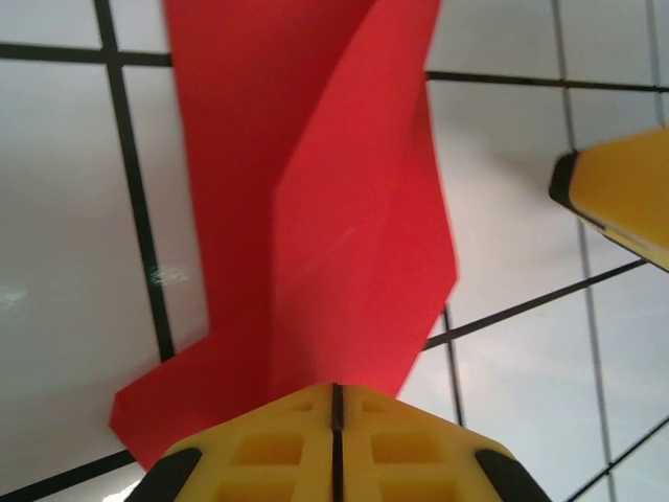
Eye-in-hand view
**Question:** Is the red paper at pixel (324, 62) still farther away than 20 centimetres along the line the tool tip is pointing?
**Answer:** No.

**Question:** For the fingers to point straight at the red paper at pixel (324, 62), how much horizontal and vertical travel is needed? A rough figure will do. Spell it out.
**Answer:** Zero centimetres to the left, then seven centimetres up.

